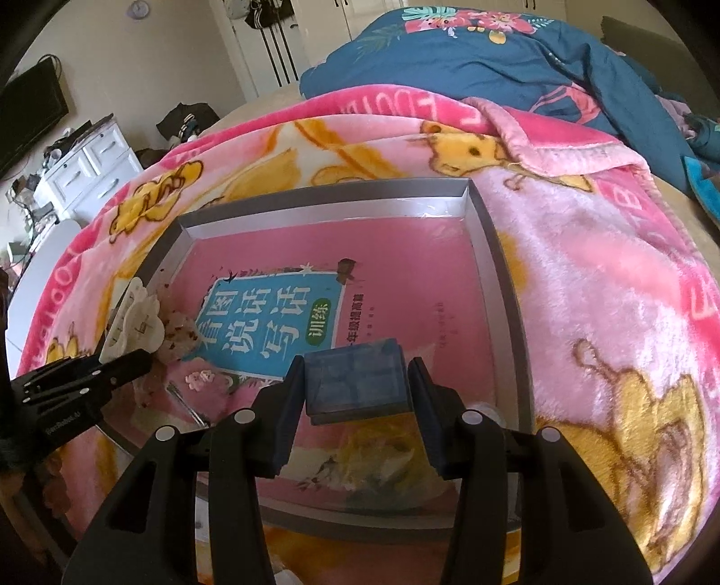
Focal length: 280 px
The spot at column 541, row 214 is it farther from camera than the spot at column 522, row 435? Answer yes or no. Answer: Yes.
The spot at column 304, row 271 is it farther from camera than the spot at column 447, row 134? Answer yes or no. Answer: No.
The book at column 270, row 315 is it farther from camera than the spot at column 571, row 438? Answer yes or no. Answer: Yes.
The spot at column 271, row 425 is it farther from camera than the spot at column 147, row 273? Answer yes or no. Answer: No.
